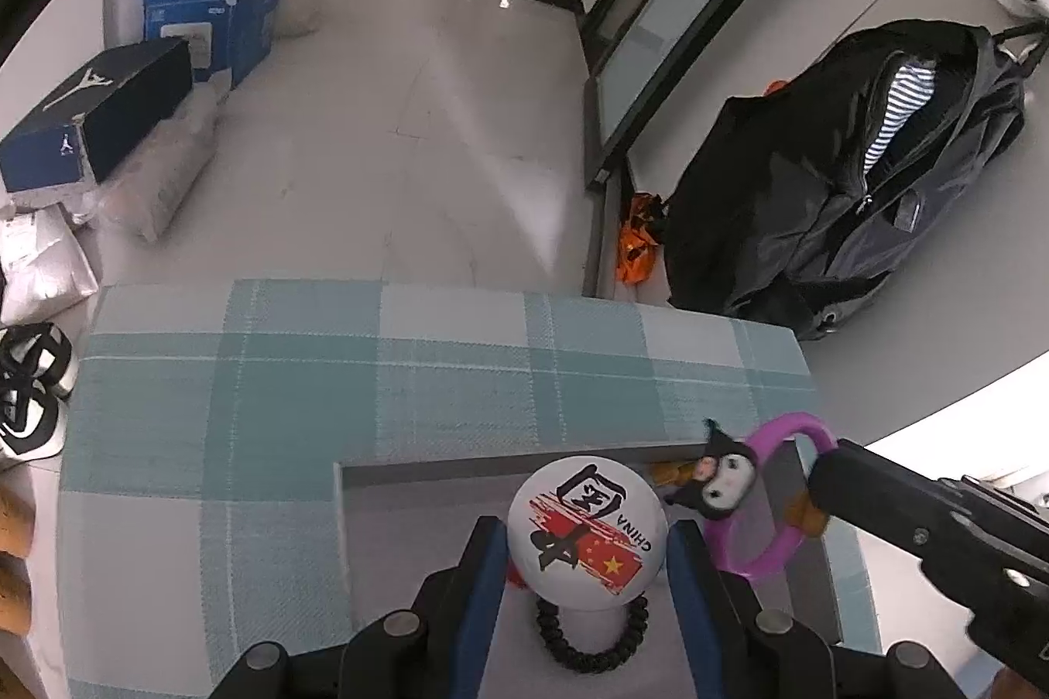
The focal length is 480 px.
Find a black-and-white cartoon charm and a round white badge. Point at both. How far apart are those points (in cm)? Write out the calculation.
Black-and-white cartoon charm: pixel (721, 485), depth ~ 11.6 cm
Round white badge: pixel (587, 538), depth ~ 11.9 cm
Offset in the image plane ~ 3.6 cm
Depth offset = 11.9 - 11.6 = 0.3 cm
Total distance = sqrt(offset in the image plane**2 + depth offset**2) = sqrt(3.6**2 + 0.3**2) = 3.6 cm
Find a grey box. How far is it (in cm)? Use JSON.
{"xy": [400, 555], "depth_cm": 16.3}
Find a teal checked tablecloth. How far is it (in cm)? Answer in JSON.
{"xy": [222, 400], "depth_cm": 15.2}
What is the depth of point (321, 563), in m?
0.15
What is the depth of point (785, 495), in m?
0.20
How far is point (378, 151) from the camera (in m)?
0.79
